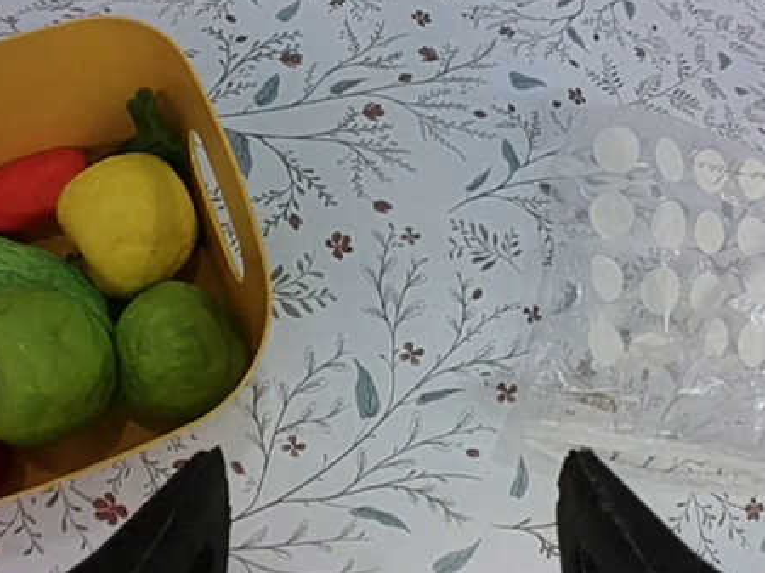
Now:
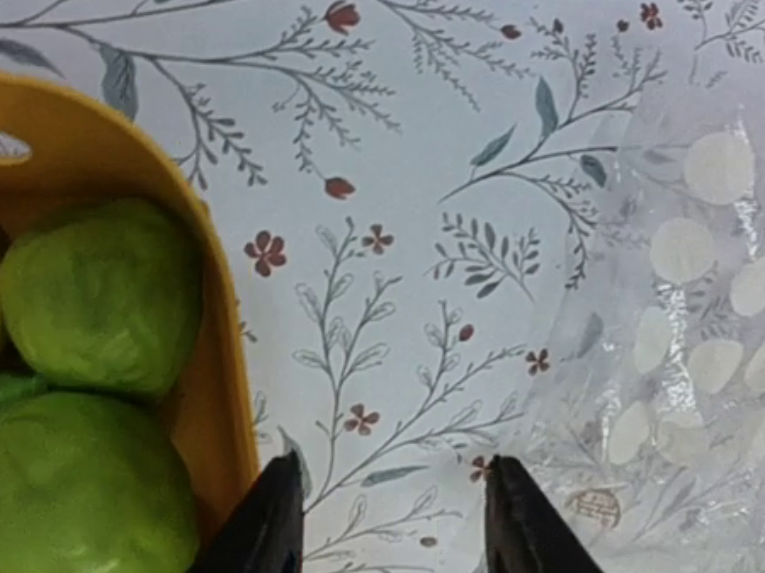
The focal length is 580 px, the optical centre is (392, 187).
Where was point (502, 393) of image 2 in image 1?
[510, 336]
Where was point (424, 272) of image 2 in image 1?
[443, 255]
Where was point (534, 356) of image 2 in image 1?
[529, 310]
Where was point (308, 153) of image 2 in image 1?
[361, 187]
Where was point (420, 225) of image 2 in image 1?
[437, 226]
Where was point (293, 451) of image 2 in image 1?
[364, 378]
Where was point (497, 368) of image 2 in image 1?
[503, 318]
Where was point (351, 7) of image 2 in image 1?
[378, 106]
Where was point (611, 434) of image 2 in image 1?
[594, 345]
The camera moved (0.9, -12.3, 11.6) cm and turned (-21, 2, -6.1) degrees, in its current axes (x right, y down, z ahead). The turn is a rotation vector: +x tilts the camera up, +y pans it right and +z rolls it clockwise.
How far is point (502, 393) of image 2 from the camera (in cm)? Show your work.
Match in image 1: (510, 336)
Lens distortion: too large to triangulate
Estimated depth ≈ 24.3 cm
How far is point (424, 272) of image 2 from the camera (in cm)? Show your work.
Match in image 1: (443, 255)
Lens distortion: small
Corrected for the turn = (443, 255) rotated by (21, -2, 6.1) degrees = (427, 44)
Disparity in y = 44 - 272 = -228 px
Pixels from centre = 44 - 187 = -143 px
Depth = (focal length × move down - pixels from centre × move ahead) / disparity = (580 × (-12.3) - (-143) × 11.6) / (-228) = (-7134 - (-1658.8)) / (-228) = -5475.2 / (-228) = 24.0 cm
